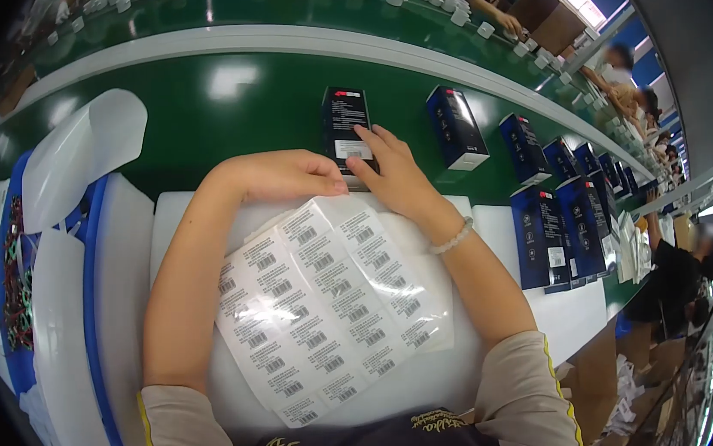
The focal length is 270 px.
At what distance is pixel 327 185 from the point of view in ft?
0.875

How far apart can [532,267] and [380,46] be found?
0.553 meters

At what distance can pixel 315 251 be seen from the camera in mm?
268

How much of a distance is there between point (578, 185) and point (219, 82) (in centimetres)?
138.6

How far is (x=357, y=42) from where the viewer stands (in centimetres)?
49.4

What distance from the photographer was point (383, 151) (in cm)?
32.5

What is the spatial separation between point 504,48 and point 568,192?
893mm

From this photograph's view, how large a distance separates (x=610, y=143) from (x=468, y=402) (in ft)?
4.881

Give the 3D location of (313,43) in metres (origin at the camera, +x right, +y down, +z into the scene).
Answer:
(-0.098, -0.386, 0.474)

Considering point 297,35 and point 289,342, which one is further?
point 297,35

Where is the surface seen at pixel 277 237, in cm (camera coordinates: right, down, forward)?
(-8.4, 1.5, 27.2)

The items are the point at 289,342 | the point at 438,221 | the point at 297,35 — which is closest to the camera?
the point at 289,342

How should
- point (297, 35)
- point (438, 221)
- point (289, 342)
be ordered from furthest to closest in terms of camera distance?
1. point (297, 35)
2. point (438, 221)
3. point (289, 342)

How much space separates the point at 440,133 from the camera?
471 millimetres

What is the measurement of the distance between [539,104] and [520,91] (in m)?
0.106

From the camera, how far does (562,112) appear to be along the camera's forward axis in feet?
2.416

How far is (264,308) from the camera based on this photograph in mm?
252

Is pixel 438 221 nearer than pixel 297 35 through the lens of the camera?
Yes

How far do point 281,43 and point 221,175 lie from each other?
0.423 m

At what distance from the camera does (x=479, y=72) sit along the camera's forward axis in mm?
607

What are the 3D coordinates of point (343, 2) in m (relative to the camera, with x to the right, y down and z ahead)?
(-0.057, -0.729, 0.651)

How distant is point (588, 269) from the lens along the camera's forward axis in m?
0.307
